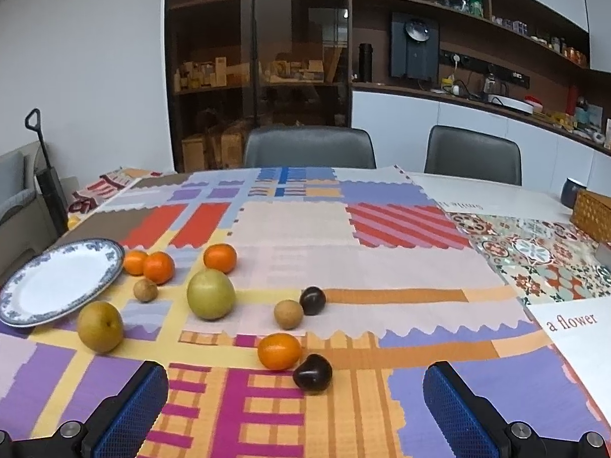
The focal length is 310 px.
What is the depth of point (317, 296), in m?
0.298
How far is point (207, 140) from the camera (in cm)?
140.4
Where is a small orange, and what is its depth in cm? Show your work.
Position in the image: (278, 350)
Opposite edges: (257, 351), (301, 351)
Size in the image = 301 − 257 = 44 px
Actual size ≈ 3.5 cm
Distance = focal length × actual size ÷ size in the image = 310 × 3.5 ÷ 44 = 24.7 cm
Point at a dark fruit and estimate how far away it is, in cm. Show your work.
Position in the image: (315, 373)
Opposite edges: (301, 389), (327, 360)
Size in the image = √((327 − 301)² + (389 − 360)²) = 39 px
Actual size ≈ 2.9 cm
Distance = focal length × actual size ÷ size in the image = 310 × 2.9 ÷ 39 = 23.1 cm
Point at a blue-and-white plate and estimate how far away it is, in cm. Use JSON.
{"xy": [63, 279], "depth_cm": 34.9}
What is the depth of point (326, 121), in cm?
137.6
